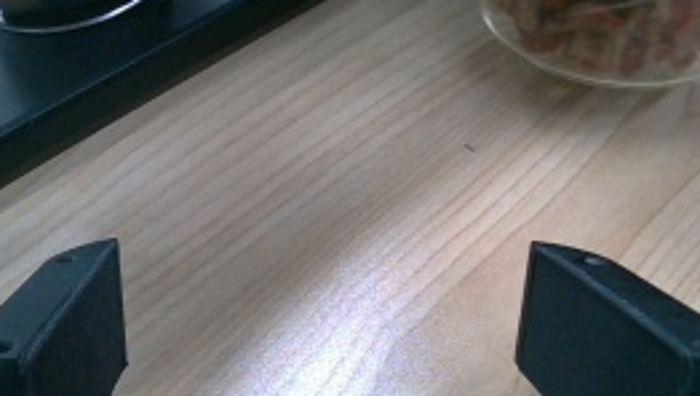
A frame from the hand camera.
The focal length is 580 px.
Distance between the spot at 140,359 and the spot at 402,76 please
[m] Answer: 0.159 m
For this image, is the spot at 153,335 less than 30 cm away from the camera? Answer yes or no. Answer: yes
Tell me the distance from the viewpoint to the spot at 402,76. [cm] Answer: 25.6 cm
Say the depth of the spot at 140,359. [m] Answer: 0.163 m
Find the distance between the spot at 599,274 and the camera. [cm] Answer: 9.4 cm
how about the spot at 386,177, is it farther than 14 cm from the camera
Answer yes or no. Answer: yes
